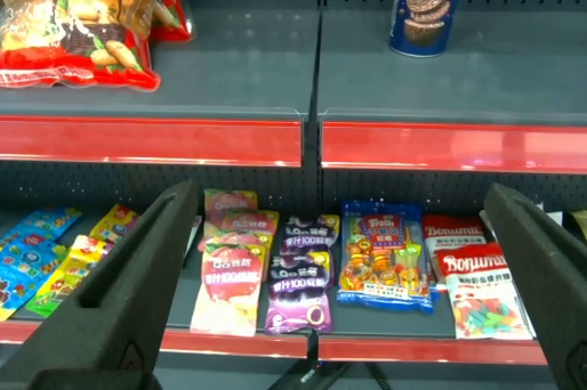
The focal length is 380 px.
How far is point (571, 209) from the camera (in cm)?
79.1
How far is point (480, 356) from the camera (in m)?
0.614
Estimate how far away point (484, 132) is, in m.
0.319
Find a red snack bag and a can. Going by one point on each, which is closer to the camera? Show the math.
Red snack bag: at (69, 41), depth ≈ 35.4 cm
Can: at (428, 39), depth ≈ 40.2 cm
Depths: 35.4 < 40.2
Answer: red snack bag
